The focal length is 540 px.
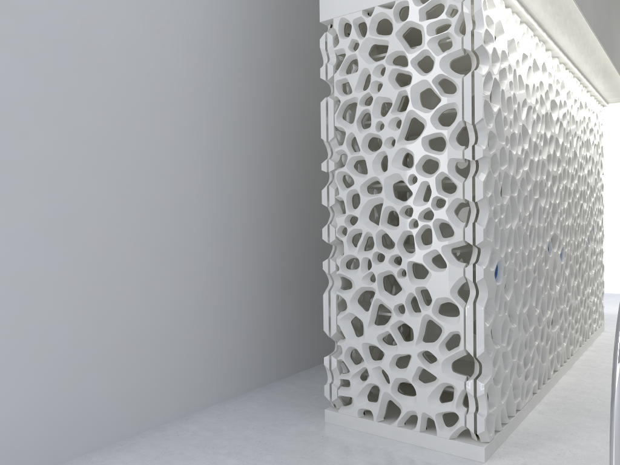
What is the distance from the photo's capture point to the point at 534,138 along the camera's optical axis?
14.7ft

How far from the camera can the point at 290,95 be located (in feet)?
18.0

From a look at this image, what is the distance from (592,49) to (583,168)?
5.40 ft

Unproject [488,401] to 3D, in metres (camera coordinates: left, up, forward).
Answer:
(-1.22, -1.15, 3.66)

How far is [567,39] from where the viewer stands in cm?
478

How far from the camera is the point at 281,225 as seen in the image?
5371 mm

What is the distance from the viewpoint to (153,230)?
13.5ft

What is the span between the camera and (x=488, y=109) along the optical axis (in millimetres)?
3567

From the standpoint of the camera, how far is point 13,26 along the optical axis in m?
3.29

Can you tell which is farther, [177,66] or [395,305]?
[177,66]

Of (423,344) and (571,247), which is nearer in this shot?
(423,344)

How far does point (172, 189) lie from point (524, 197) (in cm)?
277

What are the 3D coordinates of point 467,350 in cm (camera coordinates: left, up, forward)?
(-106, -80, 361)

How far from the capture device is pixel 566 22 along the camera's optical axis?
436cm

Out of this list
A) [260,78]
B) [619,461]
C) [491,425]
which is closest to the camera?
[619,461]

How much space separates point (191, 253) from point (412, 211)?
6.37 feet

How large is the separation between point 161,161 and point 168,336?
1376mm

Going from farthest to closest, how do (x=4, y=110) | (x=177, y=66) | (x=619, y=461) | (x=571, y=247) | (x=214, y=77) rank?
1. (x=571, y=247)
2. (x=214, y=77)
3. (x=177, y=66)
4. (x=4, y=110)
5. (x=619, y=461)

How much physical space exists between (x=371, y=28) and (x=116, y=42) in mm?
1842

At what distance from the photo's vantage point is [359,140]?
3.96 metres

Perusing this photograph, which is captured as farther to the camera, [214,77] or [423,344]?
[214,77]

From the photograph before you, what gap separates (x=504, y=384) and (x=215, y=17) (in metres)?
3.78

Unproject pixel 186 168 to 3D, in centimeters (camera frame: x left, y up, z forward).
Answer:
(101, 53, 439)
